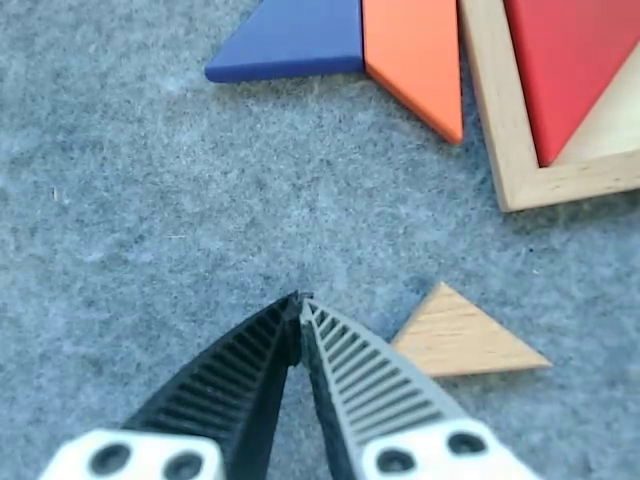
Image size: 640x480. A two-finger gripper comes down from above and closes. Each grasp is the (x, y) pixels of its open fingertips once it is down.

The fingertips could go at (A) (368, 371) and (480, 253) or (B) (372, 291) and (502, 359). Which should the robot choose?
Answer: A

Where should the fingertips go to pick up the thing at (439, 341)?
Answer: [[394, 406], [500, 258]]

